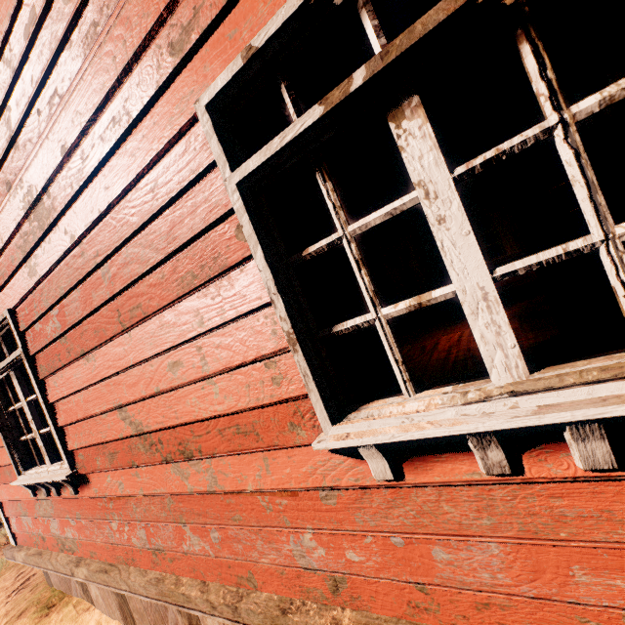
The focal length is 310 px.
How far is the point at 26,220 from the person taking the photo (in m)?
2.25

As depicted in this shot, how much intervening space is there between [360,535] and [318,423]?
53 cm

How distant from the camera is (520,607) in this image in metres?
1.09

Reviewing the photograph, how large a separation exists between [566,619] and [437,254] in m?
8.11

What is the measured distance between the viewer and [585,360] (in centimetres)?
92

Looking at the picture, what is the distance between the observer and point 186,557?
2096 mm

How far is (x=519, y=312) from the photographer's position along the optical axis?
5.61 metres

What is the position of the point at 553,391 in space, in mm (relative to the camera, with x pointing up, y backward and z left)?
(-222, -881, -679)

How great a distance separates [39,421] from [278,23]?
3824 mm

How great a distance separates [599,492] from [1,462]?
5344 millimetres

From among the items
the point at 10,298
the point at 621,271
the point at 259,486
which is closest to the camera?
the point at 621,271

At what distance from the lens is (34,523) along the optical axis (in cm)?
351

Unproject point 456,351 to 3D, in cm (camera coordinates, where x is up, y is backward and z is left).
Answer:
(-58, -468, -216)

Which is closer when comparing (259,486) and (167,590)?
(259,486)

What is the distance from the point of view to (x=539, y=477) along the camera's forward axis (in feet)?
3.17

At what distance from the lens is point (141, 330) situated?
1.84m

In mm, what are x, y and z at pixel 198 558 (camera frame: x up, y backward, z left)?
(-1590, -2023, 737)

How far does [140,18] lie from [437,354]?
4.84m

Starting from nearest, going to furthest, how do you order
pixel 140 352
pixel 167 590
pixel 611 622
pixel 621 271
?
pixel 621 271 < pixel 611 622 < pixel 140 352 < pixel 167 590

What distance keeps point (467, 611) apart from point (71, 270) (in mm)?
2740

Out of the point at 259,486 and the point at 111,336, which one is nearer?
the point at 259,486

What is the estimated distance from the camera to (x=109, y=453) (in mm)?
2314

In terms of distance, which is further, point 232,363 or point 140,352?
point 140,352
